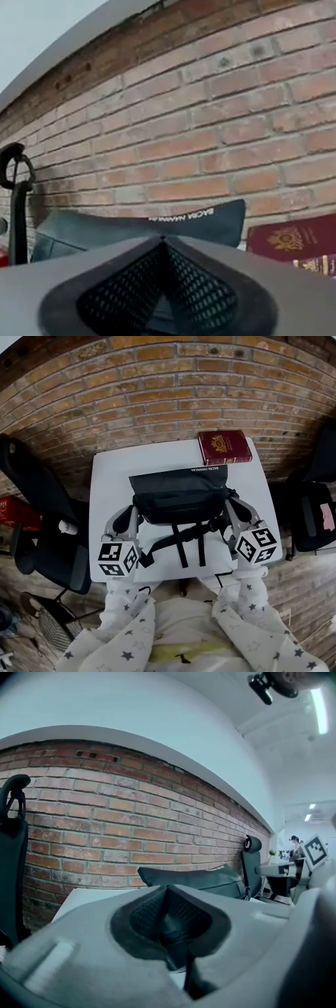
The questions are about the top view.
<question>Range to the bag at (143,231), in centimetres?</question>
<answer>I'd estimate 21.3 centimeters.</answer>
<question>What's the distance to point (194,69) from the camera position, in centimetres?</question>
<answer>Looks like 45.4 centimeters.</answer>
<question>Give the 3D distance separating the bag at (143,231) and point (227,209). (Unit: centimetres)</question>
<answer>About 9.2 centimeters apart.</answer>
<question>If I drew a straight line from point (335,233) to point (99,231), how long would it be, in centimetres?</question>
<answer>Close to 39.5 centimeters.</answer>
